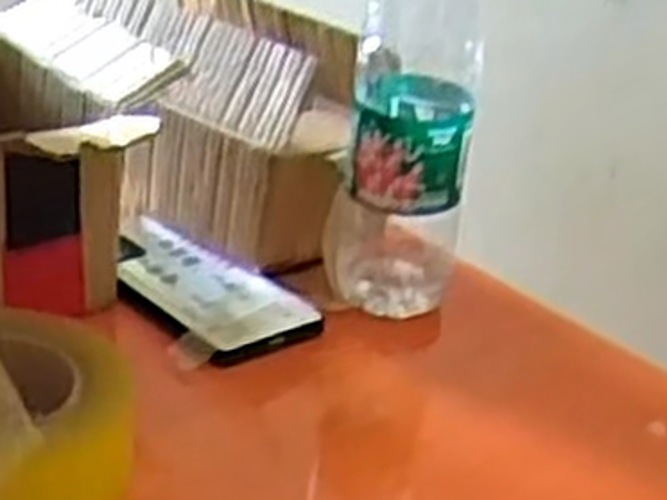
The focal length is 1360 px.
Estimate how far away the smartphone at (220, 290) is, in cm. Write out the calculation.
Opposite edges: (122, 231), (320, 332)
True size parallel to the image plane ≈ 12.5 cm
Size in pixels = √((320 − 122)² + (332 − 231)²) = 222 px
Depth = focal length × true size ÷ size in pixels = 1360 × 12.5 ÷ 222 = 76.6 cm
